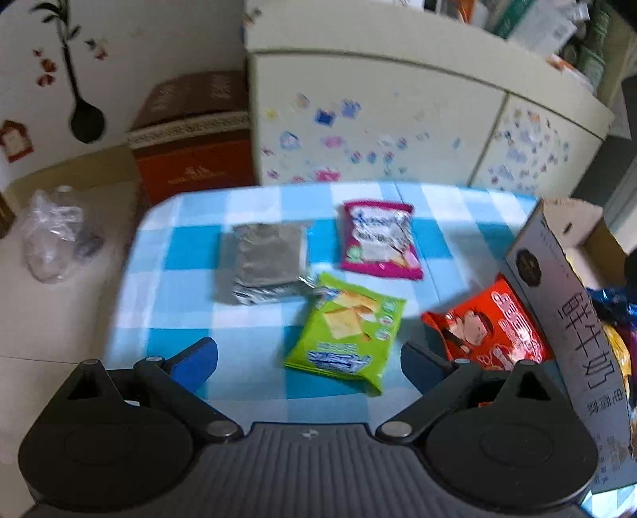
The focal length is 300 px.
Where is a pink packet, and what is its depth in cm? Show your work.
Location: (378, 238)
Edges: (341, 240), (413, 240)
Apparent size = 413 − 341 = 72 px
True size ≈ 6.5 cm
Distance = focal length × true size ÷ apparent size = 300 × 6.5 ÷ 72 = 27.1 cm
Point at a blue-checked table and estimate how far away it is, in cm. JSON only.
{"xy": [178, 255], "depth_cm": 25.2}
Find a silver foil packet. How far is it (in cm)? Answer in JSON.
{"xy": [264, 262], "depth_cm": 21.7}
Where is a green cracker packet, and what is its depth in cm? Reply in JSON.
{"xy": [346, 330], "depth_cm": 20.3}
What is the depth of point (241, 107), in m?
0.405
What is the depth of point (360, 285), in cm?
24.0
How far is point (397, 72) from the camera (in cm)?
21.5
